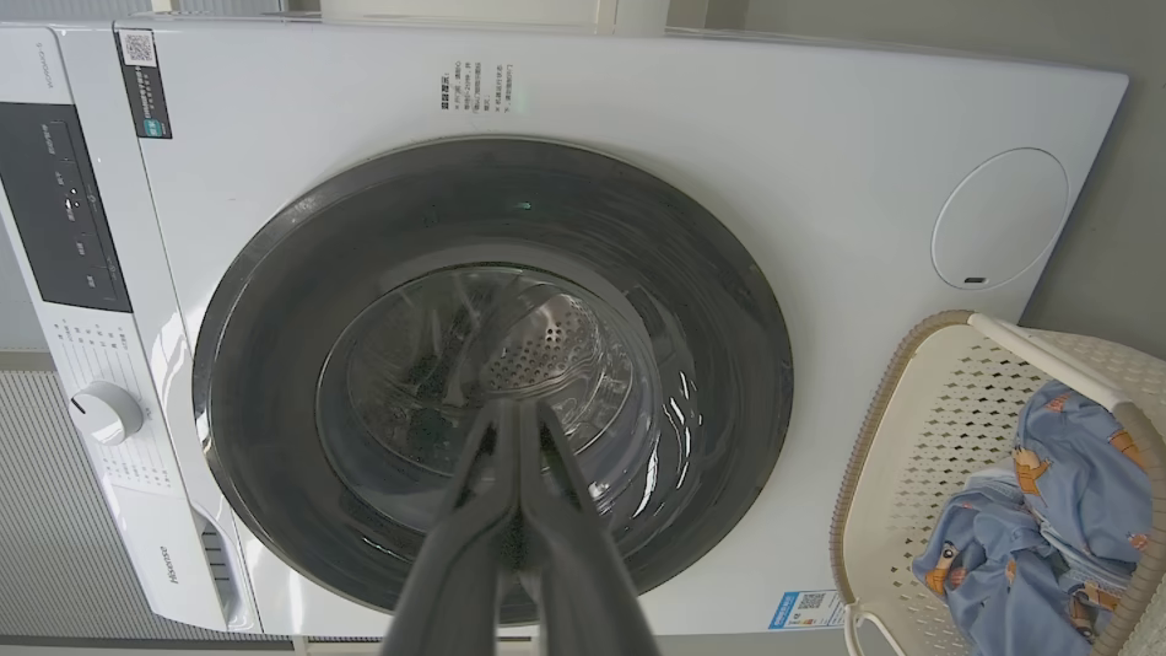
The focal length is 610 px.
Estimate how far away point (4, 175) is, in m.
0.41
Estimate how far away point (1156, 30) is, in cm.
38.2
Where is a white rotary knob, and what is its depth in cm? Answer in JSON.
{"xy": [107, 412], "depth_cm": 48.8}
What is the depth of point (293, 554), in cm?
54.3
